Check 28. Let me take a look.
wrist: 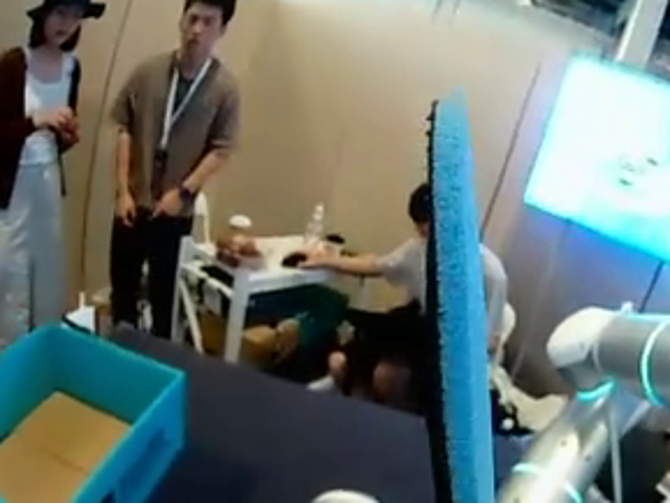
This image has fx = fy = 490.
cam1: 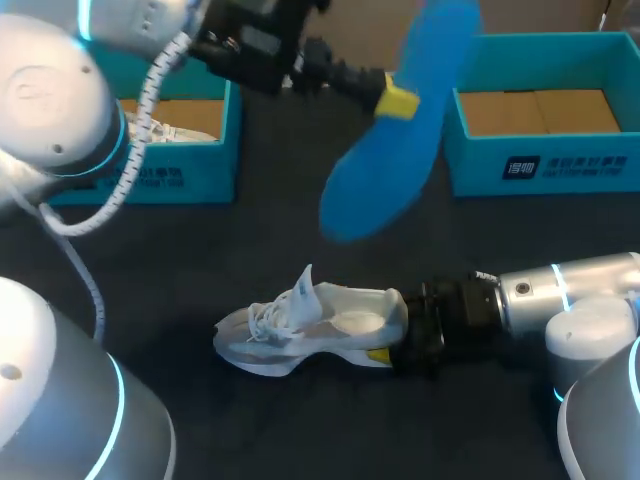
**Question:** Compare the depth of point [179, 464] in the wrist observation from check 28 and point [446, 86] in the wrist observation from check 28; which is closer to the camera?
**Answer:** point [179, 464] in the wrist observation from check 28

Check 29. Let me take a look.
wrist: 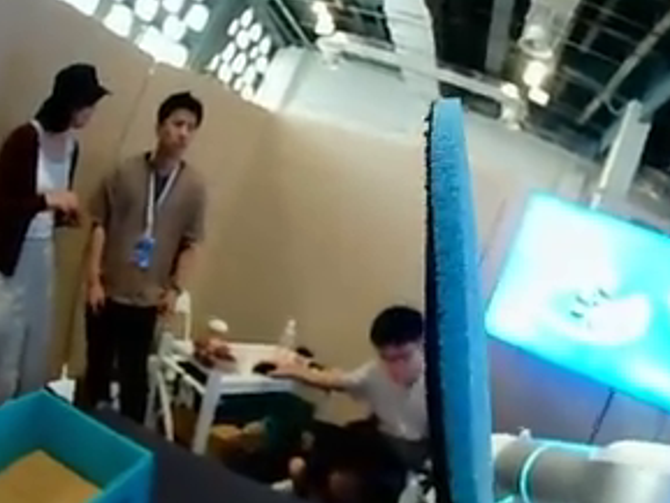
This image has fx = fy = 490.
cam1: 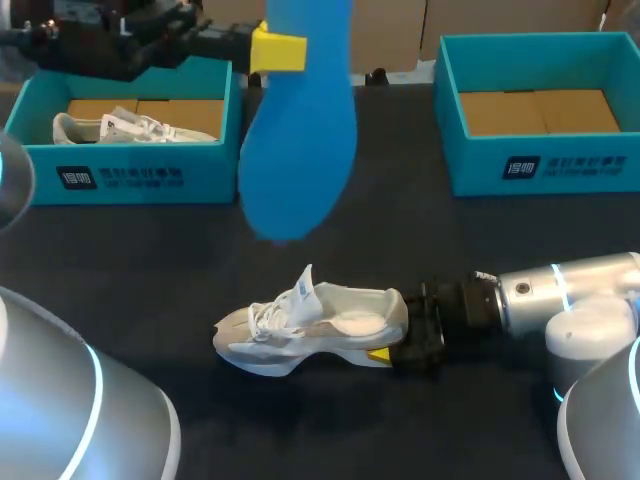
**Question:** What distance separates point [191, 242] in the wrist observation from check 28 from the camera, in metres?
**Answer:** 1.95

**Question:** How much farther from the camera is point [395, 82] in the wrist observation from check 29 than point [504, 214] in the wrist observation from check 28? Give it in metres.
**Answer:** 4.95

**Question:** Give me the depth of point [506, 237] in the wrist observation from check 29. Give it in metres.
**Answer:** 2.24

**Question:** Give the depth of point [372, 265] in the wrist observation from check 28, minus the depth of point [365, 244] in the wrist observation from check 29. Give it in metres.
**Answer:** -0.44

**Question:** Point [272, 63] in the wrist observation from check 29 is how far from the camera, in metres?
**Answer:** 7.52

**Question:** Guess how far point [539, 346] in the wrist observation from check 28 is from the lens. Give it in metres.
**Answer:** 2.11

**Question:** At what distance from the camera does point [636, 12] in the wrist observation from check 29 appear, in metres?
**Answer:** 4.01

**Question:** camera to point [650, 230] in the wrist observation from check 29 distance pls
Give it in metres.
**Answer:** 1.59

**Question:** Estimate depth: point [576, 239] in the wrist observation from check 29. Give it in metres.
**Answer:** 1.77

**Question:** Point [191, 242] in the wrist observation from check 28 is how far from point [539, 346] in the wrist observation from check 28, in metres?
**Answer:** 1.62

